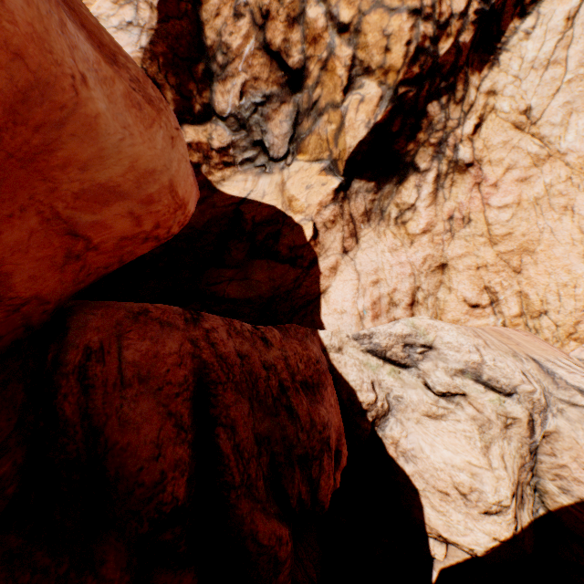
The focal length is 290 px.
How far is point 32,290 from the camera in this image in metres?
4.52

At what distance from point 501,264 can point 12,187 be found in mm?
15052

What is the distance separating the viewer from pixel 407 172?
13.2 m

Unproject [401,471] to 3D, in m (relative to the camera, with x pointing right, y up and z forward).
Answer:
(3.47, -5.70, 9.28)

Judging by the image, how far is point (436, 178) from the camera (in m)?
12.5

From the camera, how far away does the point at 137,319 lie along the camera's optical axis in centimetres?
634

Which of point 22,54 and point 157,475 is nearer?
point 22,54

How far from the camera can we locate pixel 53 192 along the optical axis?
377cm

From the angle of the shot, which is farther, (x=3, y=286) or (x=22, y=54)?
(x=3, y=286)

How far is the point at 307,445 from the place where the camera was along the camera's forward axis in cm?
593

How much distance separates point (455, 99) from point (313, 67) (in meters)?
5.87

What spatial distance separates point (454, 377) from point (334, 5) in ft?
45.7

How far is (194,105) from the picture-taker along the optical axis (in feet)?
44.4

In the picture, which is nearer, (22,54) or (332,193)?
(22,54)

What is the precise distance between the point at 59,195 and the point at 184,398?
3570 mm

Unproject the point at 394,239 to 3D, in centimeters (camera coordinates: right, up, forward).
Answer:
(462, 236, 1313)

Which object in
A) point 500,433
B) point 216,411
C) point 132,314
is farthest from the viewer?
point 500,433

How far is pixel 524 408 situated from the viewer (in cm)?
836

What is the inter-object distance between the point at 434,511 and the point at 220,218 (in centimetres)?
1278

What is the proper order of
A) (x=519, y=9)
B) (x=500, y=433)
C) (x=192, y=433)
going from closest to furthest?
(x=192, y=433)
(x=500, y=433)
(x=519, y=9)

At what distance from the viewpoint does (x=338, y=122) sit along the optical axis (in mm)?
12078

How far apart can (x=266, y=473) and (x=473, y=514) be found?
6498 millimetres

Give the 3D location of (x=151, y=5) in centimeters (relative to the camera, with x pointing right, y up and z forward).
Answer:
(-564, 1147, 1167)
